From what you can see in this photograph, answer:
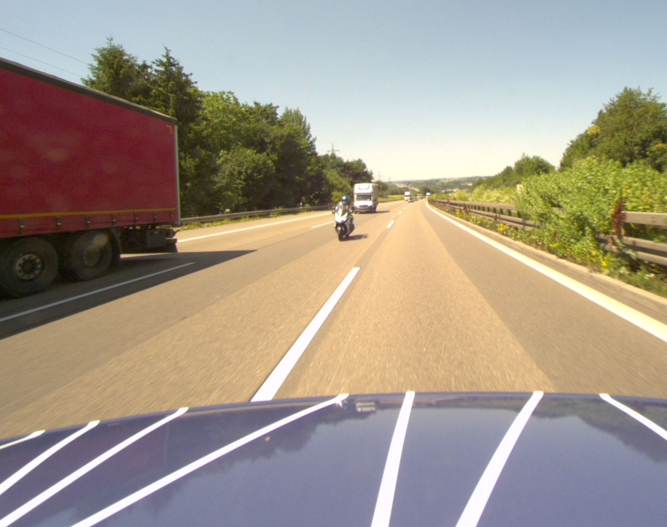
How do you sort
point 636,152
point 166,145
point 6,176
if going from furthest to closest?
1. point 636,152
2. point 166,145
3. point 6,176

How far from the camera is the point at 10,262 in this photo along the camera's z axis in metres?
7.66

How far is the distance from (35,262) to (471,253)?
9415mm

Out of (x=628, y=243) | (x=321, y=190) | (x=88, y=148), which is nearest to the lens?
(x=628, y=243)

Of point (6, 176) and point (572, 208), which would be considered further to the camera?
point (6, 176)

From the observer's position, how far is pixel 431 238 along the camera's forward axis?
1450 centimetres

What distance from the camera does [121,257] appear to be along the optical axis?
1003 centimetres

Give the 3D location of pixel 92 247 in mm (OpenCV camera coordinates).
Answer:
(-4845, -434, 9186)

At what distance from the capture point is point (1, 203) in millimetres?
7272

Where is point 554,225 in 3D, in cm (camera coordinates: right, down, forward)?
(491, -77, 756)

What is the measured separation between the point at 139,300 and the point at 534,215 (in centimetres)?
945

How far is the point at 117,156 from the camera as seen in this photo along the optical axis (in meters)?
9.52

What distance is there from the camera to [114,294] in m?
8.30

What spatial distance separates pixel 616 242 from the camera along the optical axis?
19.3ft

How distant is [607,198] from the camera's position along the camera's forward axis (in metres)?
6.10

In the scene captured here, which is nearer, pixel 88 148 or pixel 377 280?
pixel 377 280

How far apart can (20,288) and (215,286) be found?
294 centimetres

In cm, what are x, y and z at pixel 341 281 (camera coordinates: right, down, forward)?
(26, 34, 797)

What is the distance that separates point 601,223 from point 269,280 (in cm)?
672

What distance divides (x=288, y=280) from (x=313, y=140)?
68873 millimetres

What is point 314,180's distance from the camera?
2726 inches

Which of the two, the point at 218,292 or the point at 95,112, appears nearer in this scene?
the point at 218,292

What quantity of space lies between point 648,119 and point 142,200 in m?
64.9
